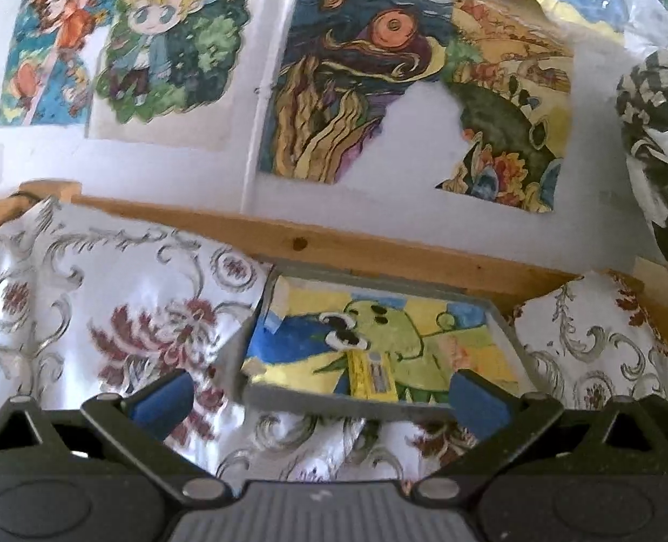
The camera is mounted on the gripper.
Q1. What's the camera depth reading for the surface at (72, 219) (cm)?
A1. 40.3

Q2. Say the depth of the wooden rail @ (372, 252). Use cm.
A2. 59.5

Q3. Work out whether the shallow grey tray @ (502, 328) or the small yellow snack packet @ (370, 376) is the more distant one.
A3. shallow grey tray

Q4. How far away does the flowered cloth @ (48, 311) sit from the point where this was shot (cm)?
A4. 30.3

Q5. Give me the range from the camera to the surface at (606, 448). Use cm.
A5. 6.1

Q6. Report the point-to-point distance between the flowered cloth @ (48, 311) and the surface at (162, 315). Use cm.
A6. 12.6

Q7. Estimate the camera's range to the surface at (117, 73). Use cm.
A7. 54.4

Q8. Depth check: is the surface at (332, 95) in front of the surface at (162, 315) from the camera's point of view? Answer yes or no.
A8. no

